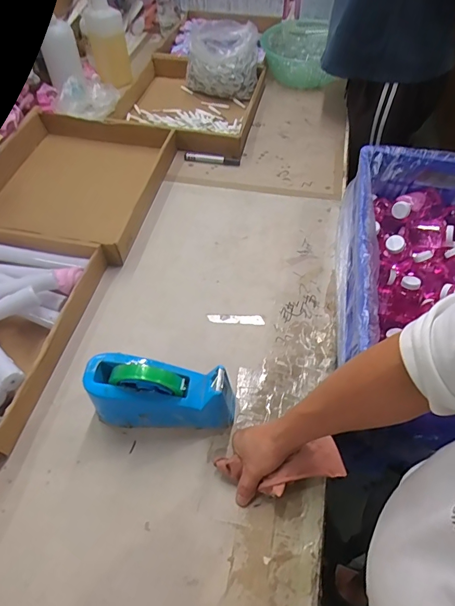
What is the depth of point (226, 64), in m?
1.009
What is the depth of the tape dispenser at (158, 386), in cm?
54.4
